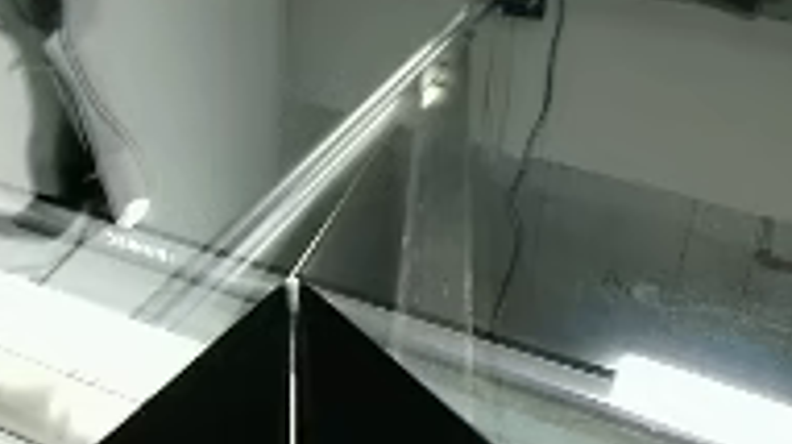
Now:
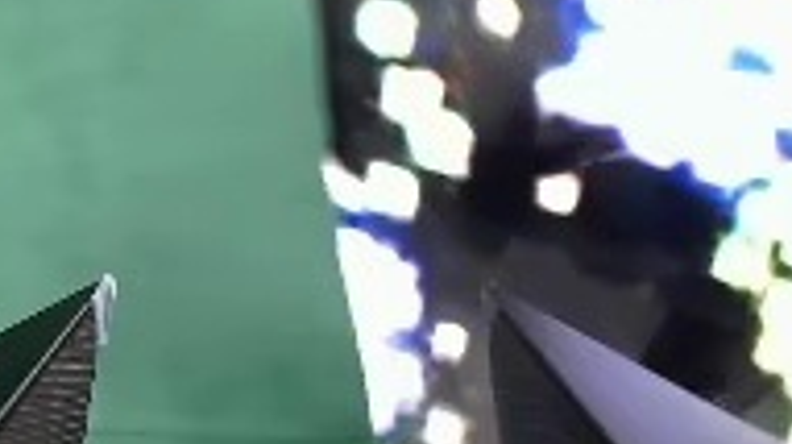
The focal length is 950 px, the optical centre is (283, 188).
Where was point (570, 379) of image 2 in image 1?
on the gripper
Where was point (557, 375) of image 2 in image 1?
on the gripper
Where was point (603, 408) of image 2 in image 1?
on the gripper
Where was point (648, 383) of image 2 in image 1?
on the gripper
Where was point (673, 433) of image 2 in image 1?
on the gripper
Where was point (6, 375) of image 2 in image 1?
on the gripper
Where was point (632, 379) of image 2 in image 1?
on the gripper
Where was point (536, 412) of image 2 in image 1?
on the gripper
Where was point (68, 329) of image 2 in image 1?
on the gripper
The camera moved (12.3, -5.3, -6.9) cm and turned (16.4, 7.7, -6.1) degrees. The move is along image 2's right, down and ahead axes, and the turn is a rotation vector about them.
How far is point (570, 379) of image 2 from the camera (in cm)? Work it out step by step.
Match in image 1: it moves with the camera, so can't triangulate
Estimated depth: about 12.9 cm
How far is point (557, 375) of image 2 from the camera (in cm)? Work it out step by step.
Match in image 1: it moves with the camera, so can't triangulate
Estimated depth: about 13.2 cm
